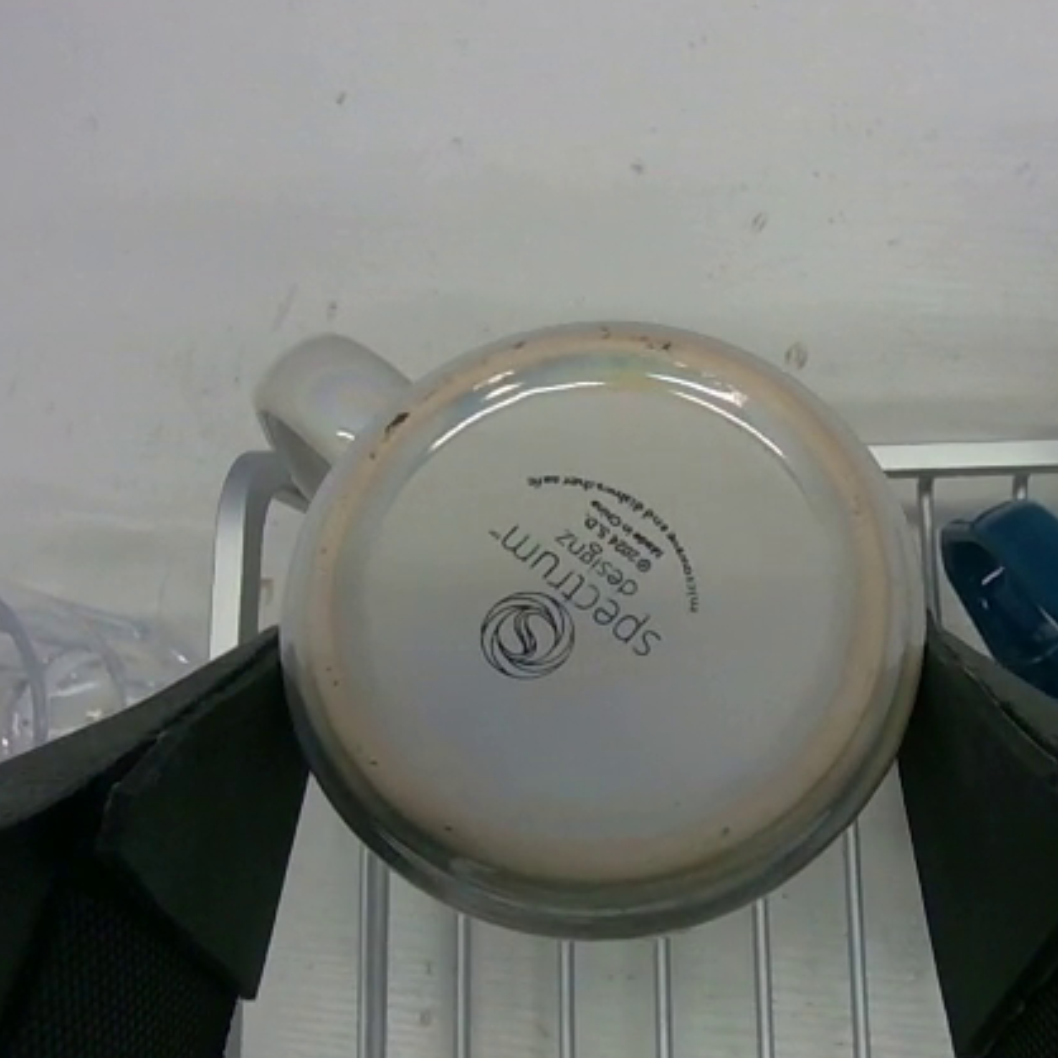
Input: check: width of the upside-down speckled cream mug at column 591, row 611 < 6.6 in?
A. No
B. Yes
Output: B
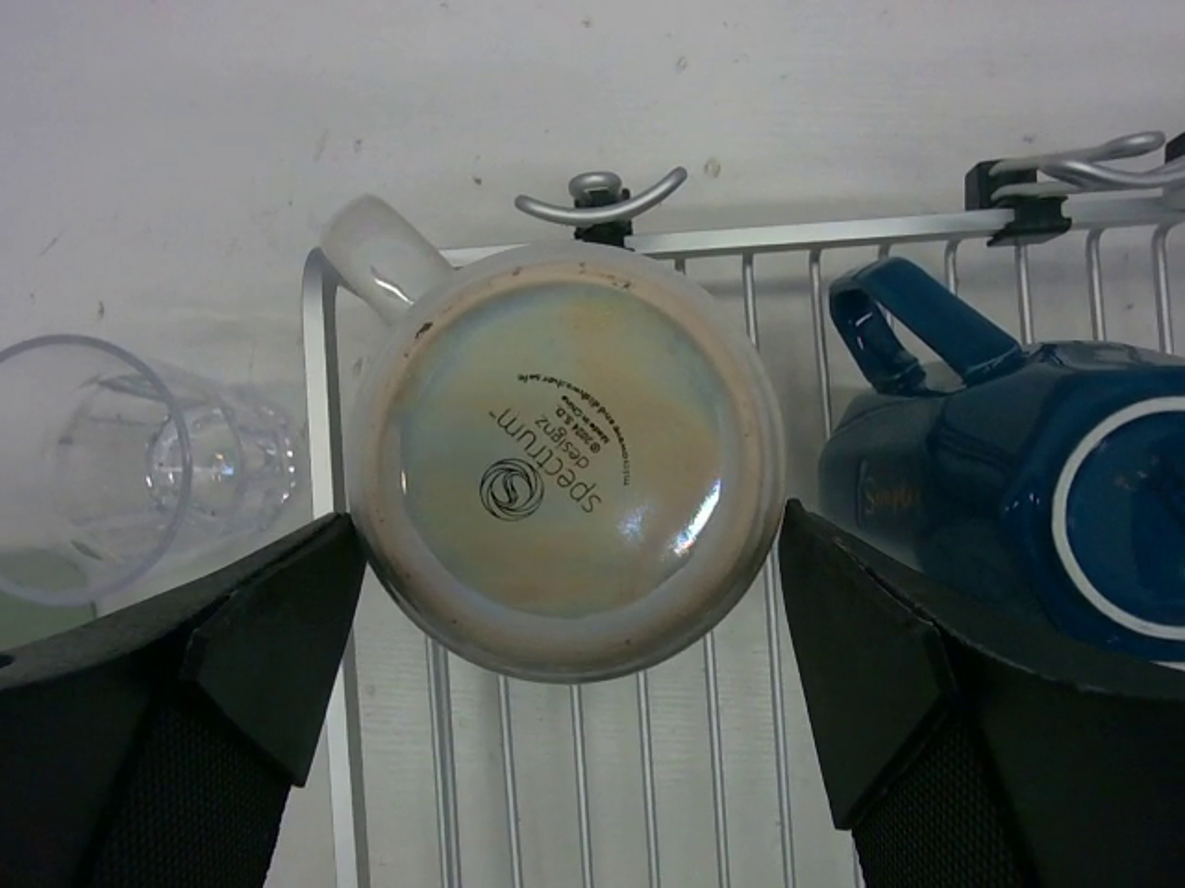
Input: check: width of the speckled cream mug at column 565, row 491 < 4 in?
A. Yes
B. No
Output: A
